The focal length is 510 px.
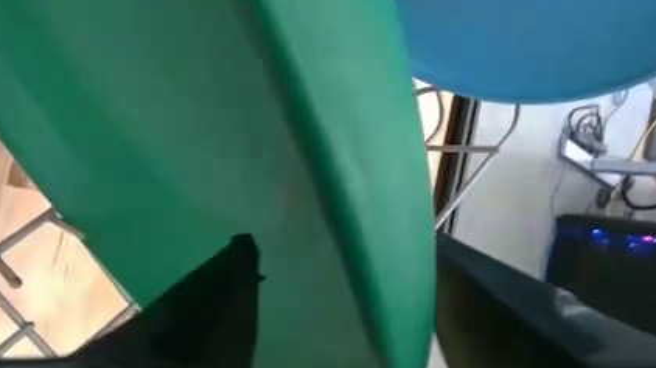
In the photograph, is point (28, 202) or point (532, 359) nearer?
point (532, 359)

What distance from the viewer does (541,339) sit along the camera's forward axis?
67mm

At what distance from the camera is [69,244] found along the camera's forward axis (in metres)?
0.284

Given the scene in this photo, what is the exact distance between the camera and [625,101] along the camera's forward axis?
9.383 ft

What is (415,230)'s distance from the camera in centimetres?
7.4

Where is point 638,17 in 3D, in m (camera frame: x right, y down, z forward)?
(0.114, -0.062, 0.191)

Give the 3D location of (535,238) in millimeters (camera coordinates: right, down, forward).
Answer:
(923, 241, 2327)

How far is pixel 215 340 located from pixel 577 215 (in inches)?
105.30

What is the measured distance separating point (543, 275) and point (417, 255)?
2.555m

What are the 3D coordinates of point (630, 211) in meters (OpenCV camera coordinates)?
(1.584, 0.144, 2.757)

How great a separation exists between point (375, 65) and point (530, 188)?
2.358 metres

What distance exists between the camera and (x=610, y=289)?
223.7 centimetres

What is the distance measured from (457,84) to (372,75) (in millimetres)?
148

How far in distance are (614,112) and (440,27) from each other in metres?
2.994

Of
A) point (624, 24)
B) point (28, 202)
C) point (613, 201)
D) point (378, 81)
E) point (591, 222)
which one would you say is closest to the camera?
point (378, 81)

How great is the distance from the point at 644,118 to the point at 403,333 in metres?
3.536

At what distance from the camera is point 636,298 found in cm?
216.3

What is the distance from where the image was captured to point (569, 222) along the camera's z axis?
2.407m

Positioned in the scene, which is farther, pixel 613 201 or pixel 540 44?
pixel 613 201

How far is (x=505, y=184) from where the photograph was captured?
6.942 feet

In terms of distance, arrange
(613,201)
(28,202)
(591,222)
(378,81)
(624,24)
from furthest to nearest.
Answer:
(613,201) → (591,222) → (28,202) → (624,24) → (378,81)

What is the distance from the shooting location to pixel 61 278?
28.2 cm

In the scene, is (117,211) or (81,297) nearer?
(117,211)
